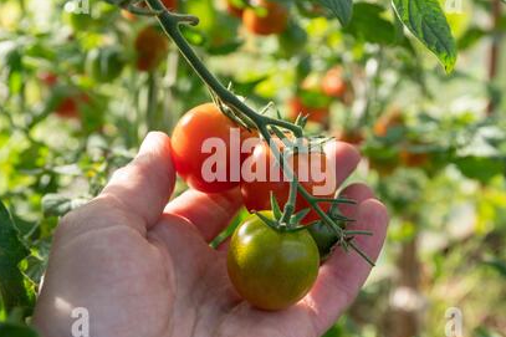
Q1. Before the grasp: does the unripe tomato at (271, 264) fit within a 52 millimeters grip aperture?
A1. Yep.

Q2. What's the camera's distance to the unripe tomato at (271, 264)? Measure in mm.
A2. 417 millimeters.

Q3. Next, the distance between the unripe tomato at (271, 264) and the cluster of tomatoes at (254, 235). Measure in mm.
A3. 13 millimeters.

